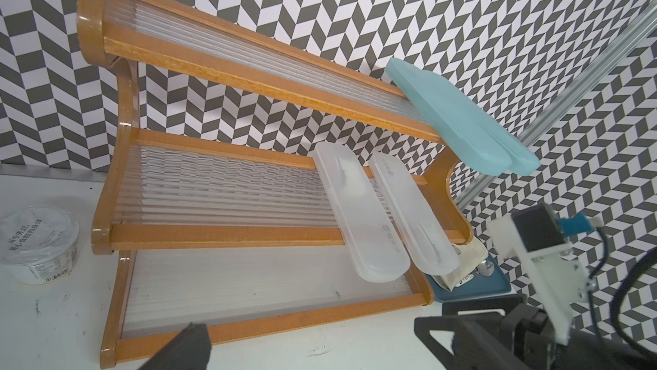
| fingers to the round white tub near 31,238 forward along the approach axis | 15 cm |
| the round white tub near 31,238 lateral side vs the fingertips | Left |
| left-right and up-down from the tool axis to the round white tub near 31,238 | Left 29 cm; down 8 cm |
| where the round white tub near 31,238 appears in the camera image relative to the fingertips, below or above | Above |
